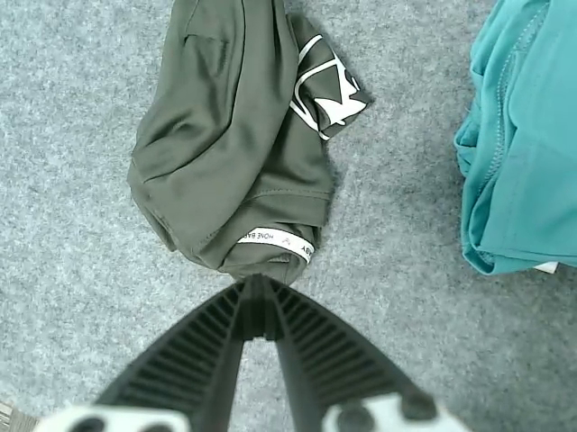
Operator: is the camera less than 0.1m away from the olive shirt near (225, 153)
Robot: No
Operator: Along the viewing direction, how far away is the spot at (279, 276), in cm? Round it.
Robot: 27cm
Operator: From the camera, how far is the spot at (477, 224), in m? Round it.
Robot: 0.23m
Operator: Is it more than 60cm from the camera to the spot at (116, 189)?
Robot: No
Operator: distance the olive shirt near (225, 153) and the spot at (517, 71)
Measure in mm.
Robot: 163mm
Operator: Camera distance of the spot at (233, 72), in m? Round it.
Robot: 0.24m
